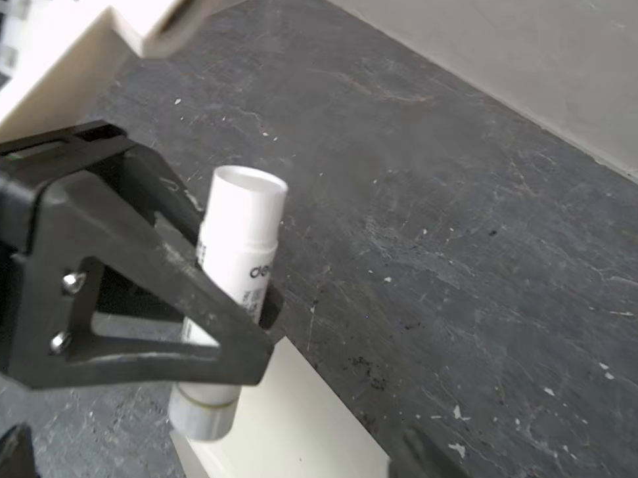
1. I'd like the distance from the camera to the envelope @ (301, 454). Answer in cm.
about 34.4 cm
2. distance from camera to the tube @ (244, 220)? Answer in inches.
about 5.1 in
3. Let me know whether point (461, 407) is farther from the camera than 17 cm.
yes
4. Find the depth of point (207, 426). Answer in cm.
about 15.7 cm
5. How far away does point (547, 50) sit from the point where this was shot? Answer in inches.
about 22.5 in
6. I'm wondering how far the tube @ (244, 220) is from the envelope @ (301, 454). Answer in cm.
about 26.2 cm
